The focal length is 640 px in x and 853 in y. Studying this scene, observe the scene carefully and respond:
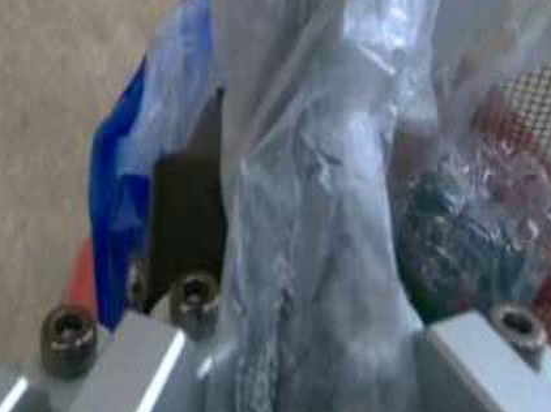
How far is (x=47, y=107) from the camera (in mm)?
523

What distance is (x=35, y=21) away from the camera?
1.796 ft

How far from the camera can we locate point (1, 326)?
43.4cm

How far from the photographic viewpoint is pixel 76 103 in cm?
54.1

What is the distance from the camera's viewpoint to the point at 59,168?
0.510 metres

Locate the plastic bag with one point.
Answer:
[345, 65]

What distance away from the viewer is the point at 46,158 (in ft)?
1.658

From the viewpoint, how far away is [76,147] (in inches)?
20.69

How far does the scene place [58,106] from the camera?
0.529 metres
